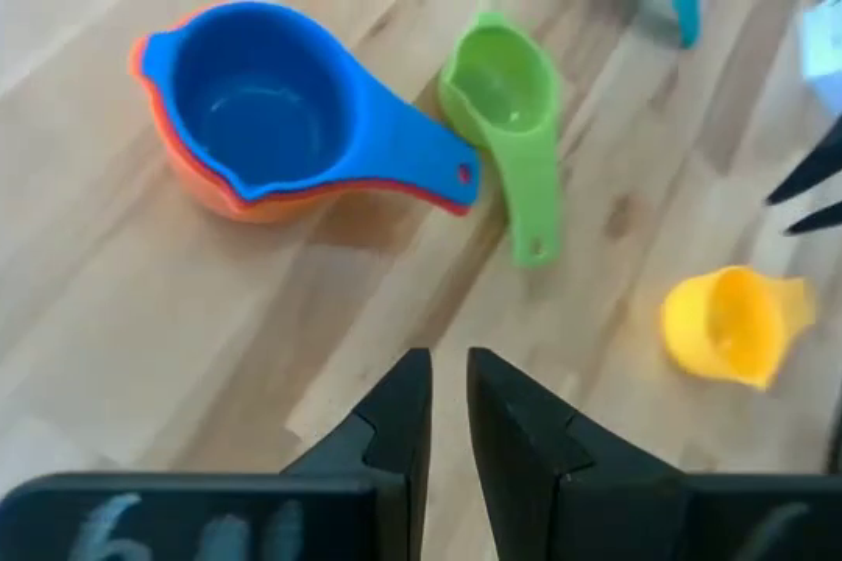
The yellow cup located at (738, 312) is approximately 0.09 m in width.
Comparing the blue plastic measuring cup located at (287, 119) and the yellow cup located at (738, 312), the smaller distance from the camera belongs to the blue plastic measuring cup.
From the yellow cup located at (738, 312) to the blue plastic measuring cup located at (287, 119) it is 0.31 m.
